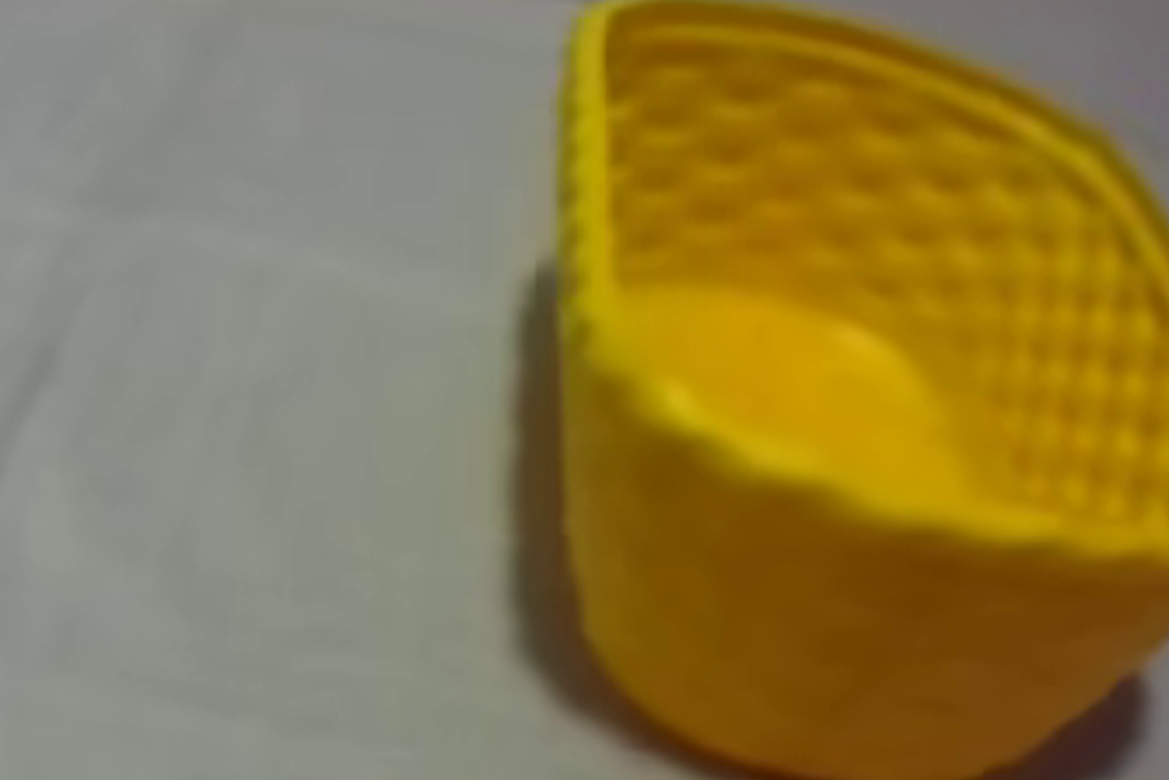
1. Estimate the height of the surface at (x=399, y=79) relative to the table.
Roughly 0 mm
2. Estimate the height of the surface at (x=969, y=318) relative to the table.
Roughly 27 mm
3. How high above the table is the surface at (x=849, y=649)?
Roughly 58 mm
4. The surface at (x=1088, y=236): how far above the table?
Roughly 75 mm
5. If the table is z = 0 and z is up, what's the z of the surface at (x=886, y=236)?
Roughly 37 mm
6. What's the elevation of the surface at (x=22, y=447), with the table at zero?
Roughly 0 mm
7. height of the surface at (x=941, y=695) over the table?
Roughly 48 mm
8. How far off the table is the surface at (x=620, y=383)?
Roughly 99 mm
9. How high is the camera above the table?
Roughly 252 mm
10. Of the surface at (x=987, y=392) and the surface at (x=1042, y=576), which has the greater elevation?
The surface at (x=1042, y=576)
